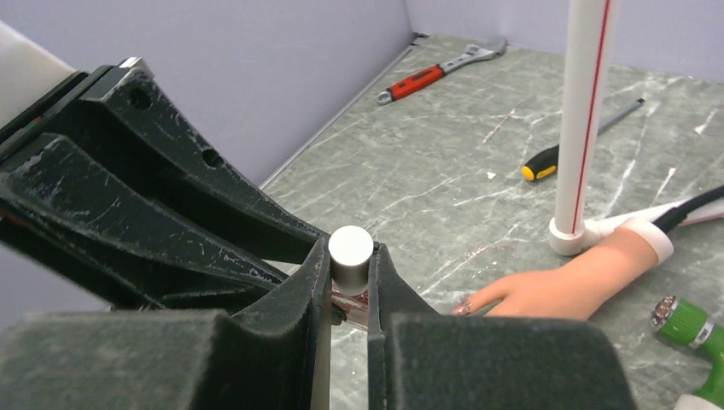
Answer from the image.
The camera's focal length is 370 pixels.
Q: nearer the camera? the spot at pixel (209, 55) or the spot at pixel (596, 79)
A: Out of the spot at pixel (209, 55) and the spot at pixel (596, 79), closest to the camera is the spot at pixel (596, 79).
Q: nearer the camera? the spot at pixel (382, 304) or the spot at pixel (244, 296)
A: Out of the spot at pixel (382, 304) and the spot at pixel (244, 296), closest to the camera is the spot at pixel (382, 304).
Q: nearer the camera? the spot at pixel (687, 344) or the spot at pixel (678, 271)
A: Out of the spot at pixel (687, 344) and the spot at pixel (678, 271), closest to the camera is the spot at pixel (687, 344).
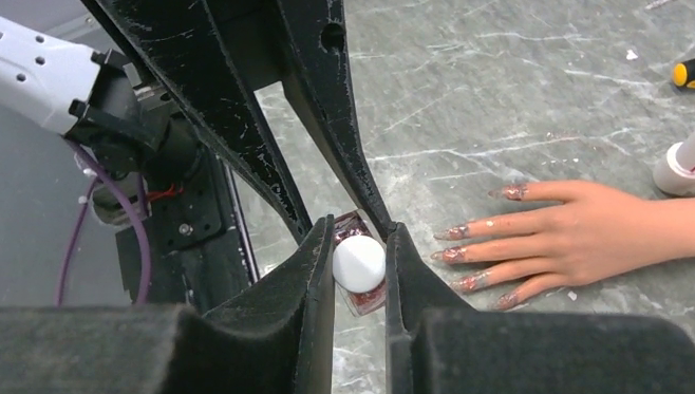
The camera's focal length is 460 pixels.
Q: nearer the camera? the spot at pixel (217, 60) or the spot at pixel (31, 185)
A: Out of the spot at pixel (217, 60) and the spot at pixel (31, 185), closest to the camera is the spot at pixel (217, 60).
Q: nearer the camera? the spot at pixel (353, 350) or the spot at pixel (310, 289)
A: Out of the spot at pixel (353, 350) and the spot at pixel (310, 289), closest to the camera is the spot at pixel (310, 289).
